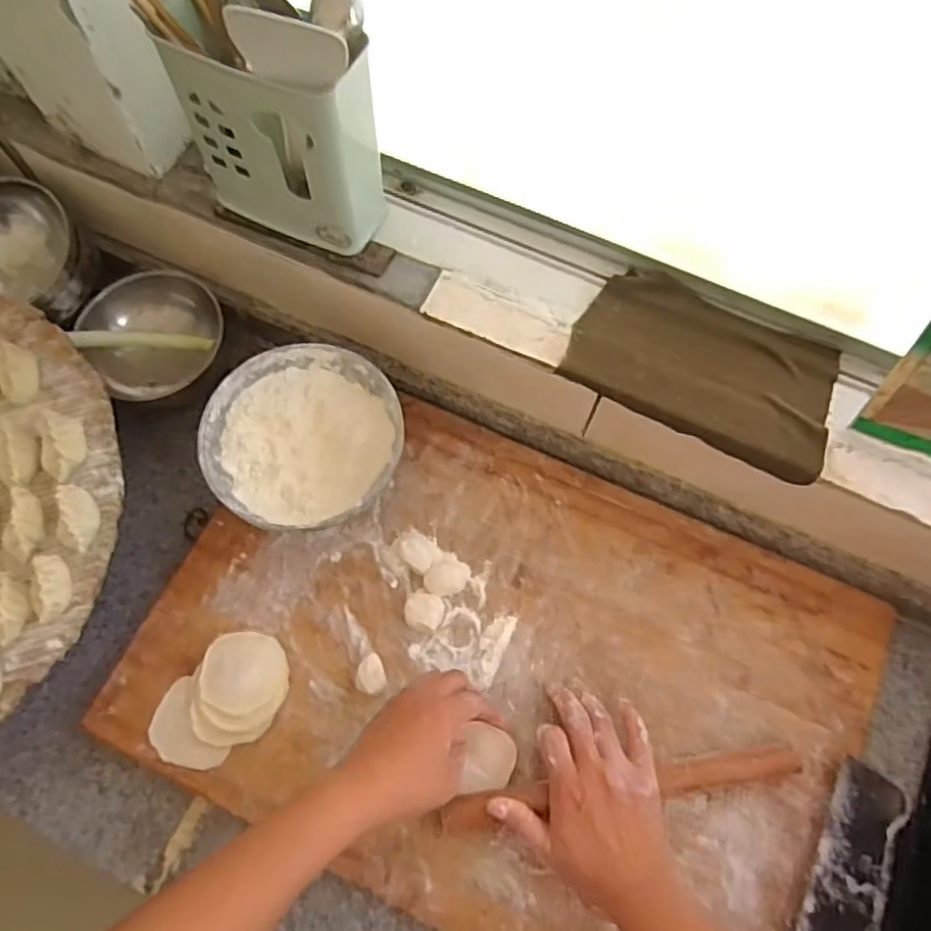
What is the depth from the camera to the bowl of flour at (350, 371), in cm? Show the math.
Edges: (197, 437), (404, 437)
Actual span across the view: about 18.7 cm
Apparent span = 404 - 197 = 207 px
Focal length: about 690 px
Distance from the camera = focal length * actual span / apparent span = 690 * 18.7 / 207 = 62.3 cm
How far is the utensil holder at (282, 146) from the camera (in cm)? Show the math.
Edges: (161, 60), (368, 60)
Actual span across the view: about 15.4 cm
Apparent span = 368 - 161 = 207 px
Distance from the camera = focal length * actual span / apparent span = 690 * 15.4 / 207 = 51.3 cm
